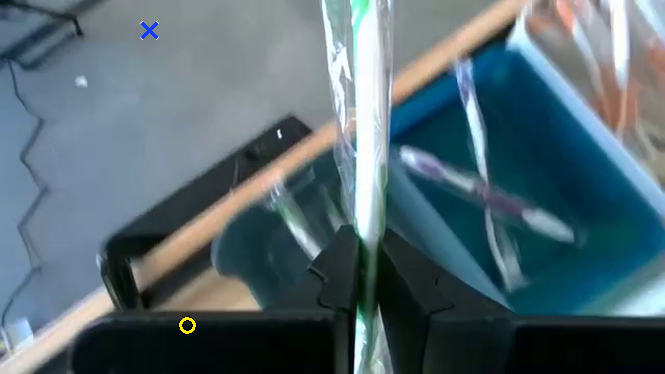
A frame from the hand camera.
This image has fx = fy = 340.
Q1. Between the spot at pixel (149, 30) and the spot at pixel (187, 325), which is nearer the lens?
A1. The spot at pixel (187, 325), it seems.

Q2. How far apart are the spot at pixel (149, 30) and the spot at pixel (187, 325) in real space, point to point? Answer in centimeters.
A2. About 157.1 cm.

